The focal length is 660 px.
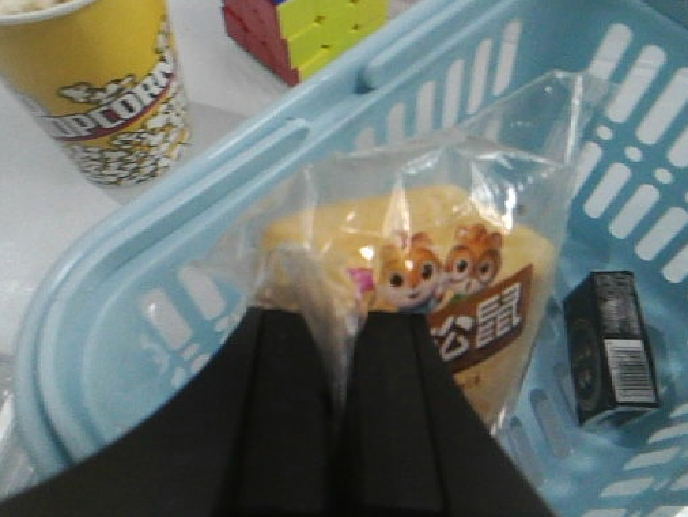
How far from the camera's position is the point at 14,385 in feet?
0.713

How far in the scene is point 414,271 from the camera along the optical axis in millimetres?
124

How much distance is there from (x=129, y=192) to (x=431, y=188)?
1.204ft

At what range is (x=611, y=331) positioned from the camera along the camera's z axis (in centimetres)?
34.9

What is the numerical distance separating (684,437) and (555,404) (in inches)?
3.05

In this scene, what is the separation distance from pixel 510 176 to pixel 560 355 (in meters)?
0.273

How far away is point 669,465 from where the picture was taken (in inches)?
12.01

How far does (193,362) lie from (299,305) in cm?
21.8

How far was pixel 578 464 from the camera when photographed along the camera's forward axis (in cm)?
37.4

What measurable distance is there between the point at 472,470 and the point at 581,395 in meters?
0.319

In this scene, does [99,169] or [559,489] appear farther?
[99,169]

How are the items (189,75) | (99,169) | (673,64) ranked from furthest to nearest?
(189,75)
(99,169)
(673,64)

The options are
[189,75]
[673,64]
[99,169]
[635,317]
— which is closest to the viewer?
[673,64]

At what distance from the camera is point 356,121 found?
0.281 metres

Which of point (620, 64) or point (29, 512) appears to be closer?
point (29, 512)

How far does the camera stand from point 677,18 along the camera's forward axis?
0.288 m

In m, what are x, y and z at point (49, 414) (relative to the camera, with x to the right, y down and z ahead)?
(-0.090, 0.047, 0.209)

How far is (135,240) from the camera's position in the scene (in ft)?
0.789

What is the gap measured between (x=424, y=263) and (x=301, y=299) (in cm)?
2.5

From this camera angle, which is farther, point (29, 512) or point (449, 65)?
point (449, 65)

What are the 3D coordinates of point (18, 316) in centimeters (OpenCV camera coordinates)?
(-20.6, 3.6, 42.6)

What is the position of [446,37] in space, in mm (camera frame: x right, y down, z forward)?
(45, -97, 288)

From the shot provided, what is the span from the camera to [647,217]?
37.6 cm
